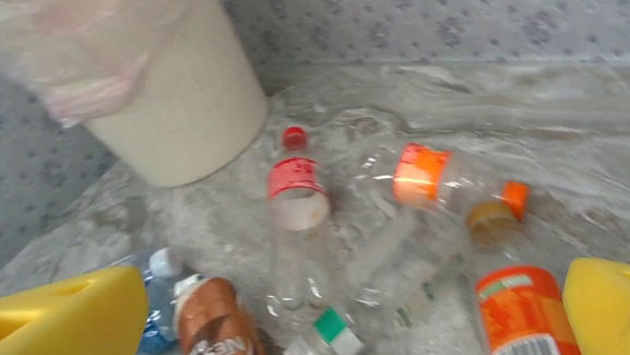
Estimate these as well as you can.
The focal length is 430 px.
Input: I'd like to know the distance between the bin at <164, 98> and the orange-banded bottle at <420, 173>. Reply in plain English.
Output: roughly 298 mm
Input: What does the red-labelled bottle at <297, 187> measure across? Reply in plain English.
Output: Around 59 mm across.
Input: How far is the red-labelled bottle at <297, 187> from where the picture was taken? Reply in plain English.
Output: The camera is 416 mm from the red-labelled bottle at <297, 187>.
